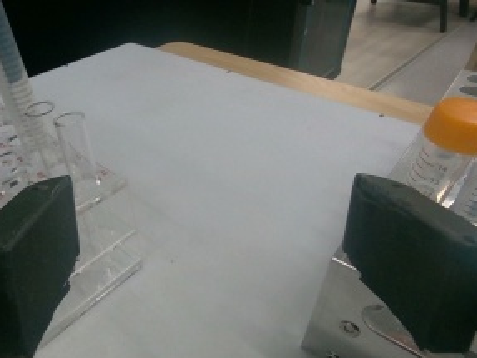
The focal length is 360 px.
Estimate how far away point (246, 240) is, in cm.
25.2
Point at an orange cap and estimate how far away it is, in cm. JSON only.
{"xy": [464, 125], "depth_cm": 11.6}
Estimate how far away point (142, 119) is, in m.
0.39
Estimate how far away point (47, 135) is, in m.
0.19
